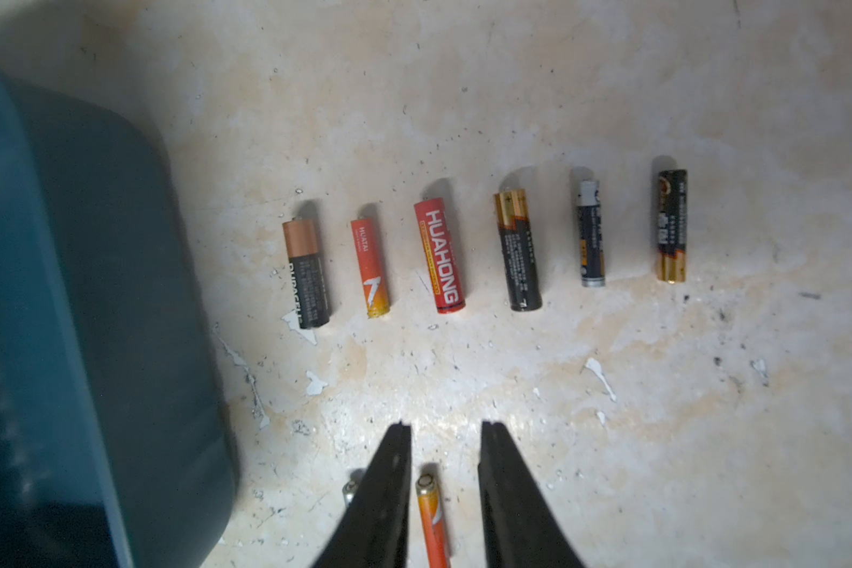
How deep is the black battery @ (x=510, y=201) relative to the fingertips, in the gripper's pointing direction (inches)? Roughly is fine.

~3 inches

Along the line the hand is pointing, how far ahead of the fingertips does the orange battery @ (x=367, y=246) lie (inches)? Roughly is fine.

~3 inches

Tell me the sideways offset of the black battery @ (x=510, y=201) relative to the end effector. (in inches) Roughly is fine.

Right by 1 inch

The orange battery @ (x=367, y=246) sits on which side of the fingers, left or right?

Left

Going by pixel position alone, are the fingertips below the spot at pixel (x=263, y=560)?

No

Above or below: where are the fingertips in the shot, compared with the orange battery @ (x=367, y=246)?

Below

